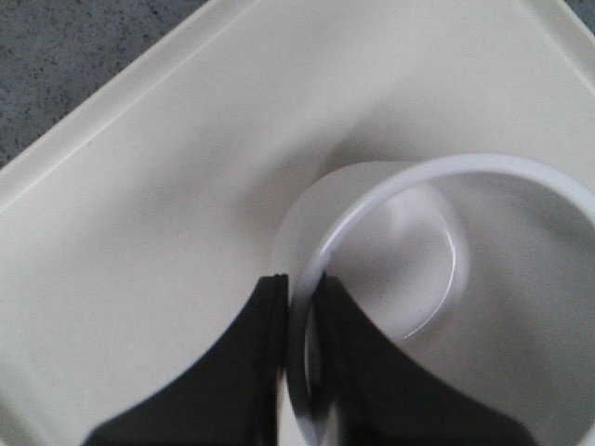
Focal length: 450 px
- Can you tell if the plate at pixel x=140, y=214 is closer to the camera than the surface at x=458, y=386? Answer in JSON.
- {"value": false}
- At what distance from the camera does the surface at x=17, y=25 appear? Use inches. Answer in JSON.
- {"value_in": 8.2}
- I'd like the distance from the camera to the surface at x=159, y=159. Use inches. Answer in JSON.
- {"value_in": 8.1}
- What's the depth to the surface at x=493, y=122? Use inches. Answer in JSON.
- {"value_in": 8.3}
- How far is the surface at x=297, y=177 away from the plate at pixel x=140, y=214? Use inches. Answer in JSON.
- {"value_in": 2.8}
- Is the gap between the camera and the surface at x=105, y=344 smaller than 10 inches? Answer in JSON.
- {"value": true}
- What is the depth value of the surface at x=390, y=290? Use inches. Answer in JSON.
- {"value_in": 7.7}
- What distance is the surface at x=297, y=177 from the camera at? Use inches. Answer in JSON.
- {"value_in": 8.1}
